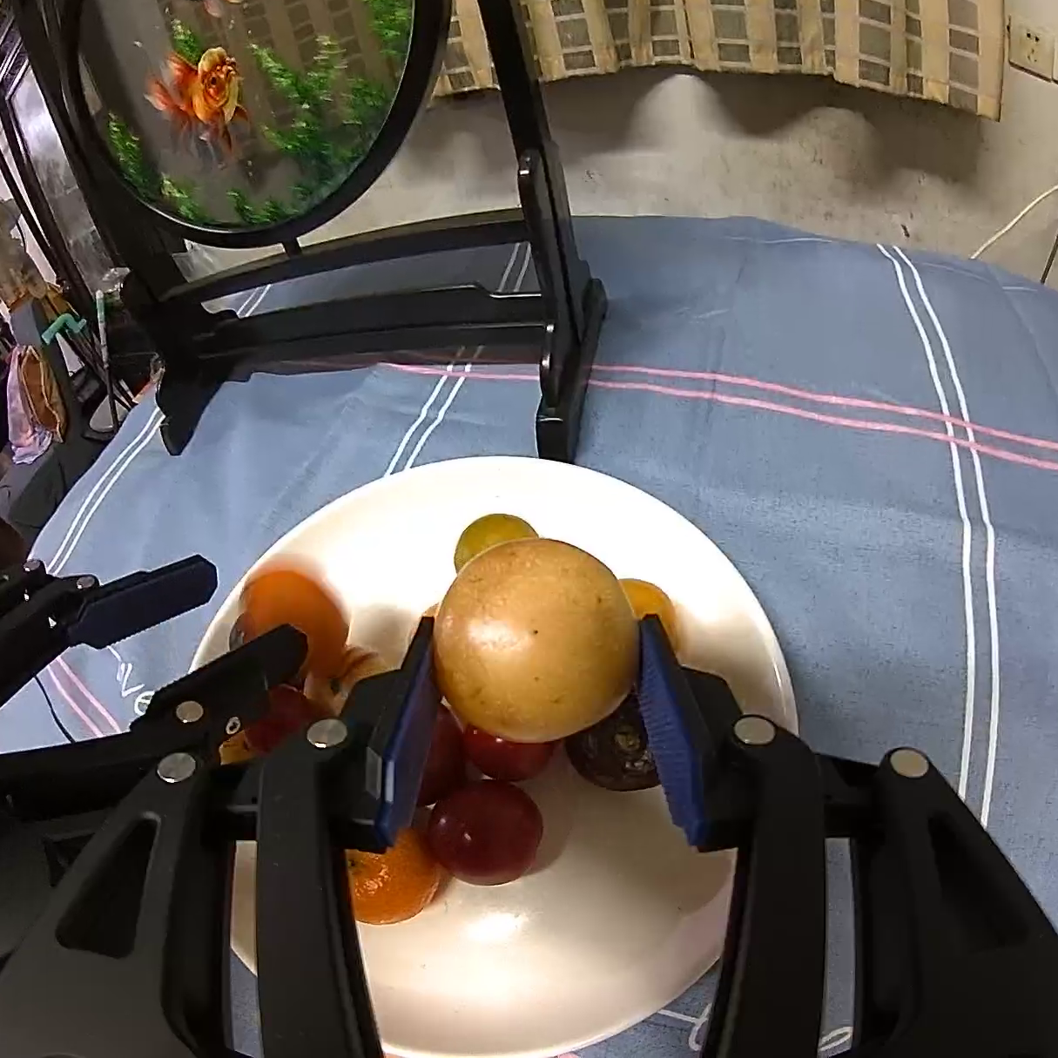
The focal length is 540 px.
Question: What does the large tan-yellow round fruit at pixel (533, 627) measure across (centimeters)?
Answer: I'd estimate 4.2 centimeters.

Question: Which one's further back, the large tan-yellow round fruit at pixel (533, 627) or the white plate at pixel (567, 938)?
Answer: The white plate is further.

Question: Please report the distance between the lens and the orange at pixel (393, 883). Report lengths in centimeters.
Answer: Maybe 13.4 centimeters.

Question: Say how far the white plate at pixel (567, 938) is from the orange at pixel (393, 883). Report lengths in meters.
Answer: About 0.064 meters.

